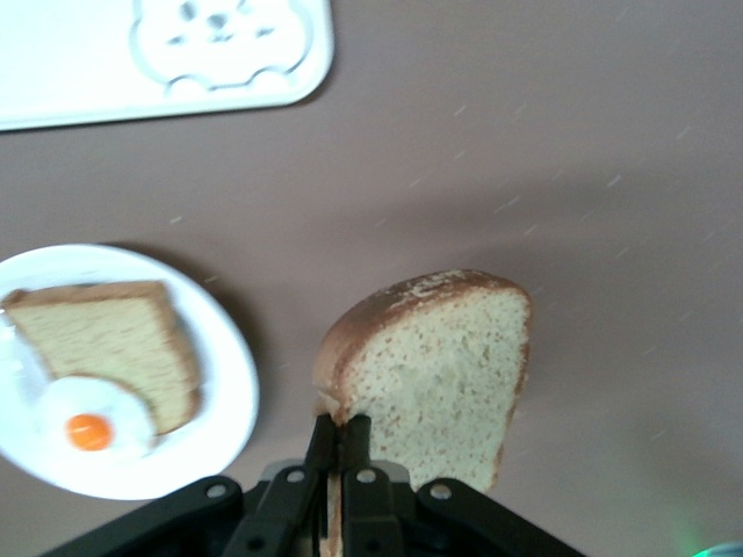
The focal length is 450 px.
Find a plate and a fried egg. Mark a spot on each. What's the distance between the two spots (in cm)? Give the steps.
Plate: pixel (200, 449), depth ~ 37.3 cm
Fried egg: pixel (94, 422), depth ~ 34.9 cm
Difference in the image plane ~ 8.0 cm
Depth difference = 37.3 - 34.9 = 2.4 cm
Total distance = sqrt(difference in the image plane**2 + depth difference**2) = sqrt(8.0**2 + 2.4**2) = 8.4 cm
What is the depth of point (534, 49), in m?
0.30
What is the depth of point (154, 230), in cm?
33.4
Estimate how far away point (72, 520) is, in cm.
42.7
